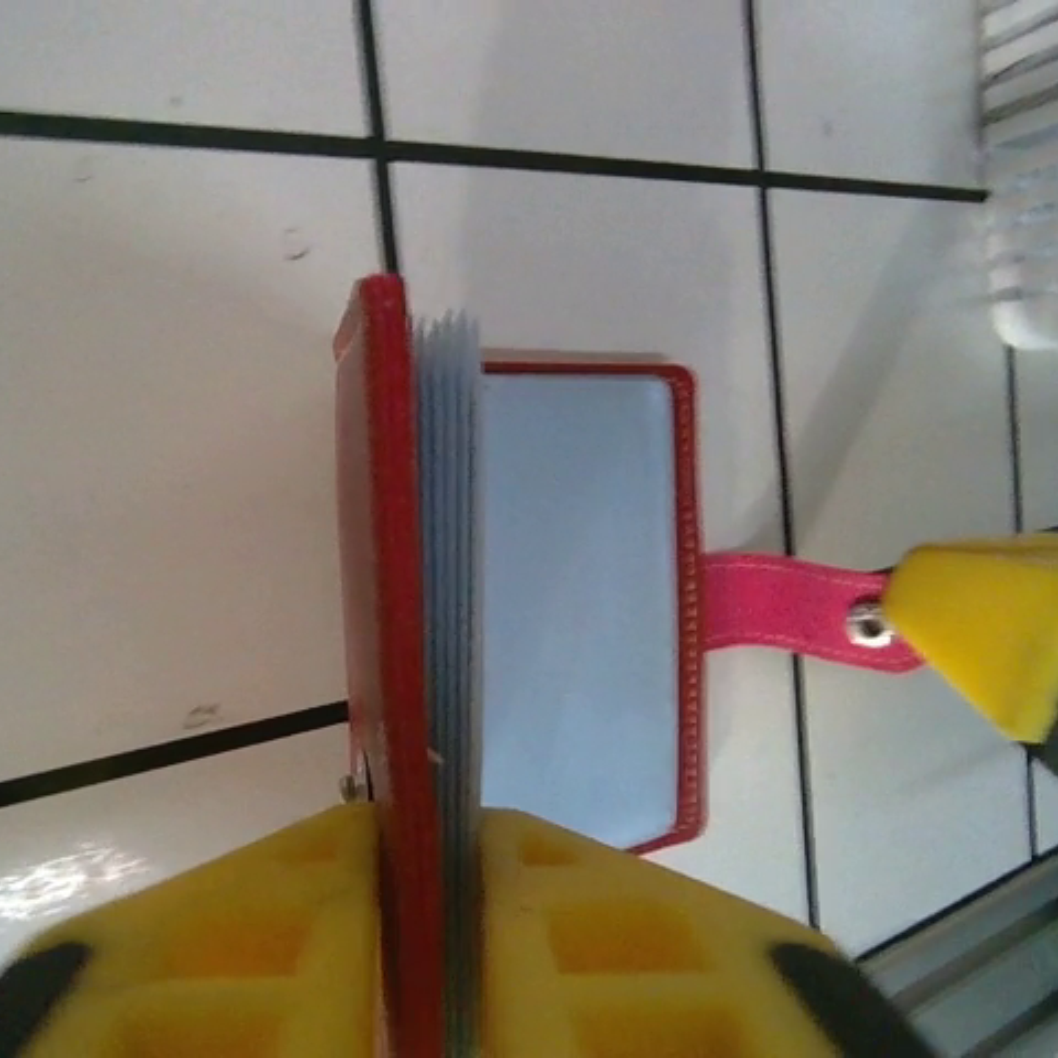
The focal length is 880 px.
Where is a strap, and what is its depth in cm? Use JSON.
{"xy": [770, 600], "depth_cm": 19.5}
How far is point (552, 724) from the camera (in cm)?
17.0
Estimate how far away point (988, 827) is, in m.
0.254
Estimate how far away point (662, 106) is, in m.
0.187
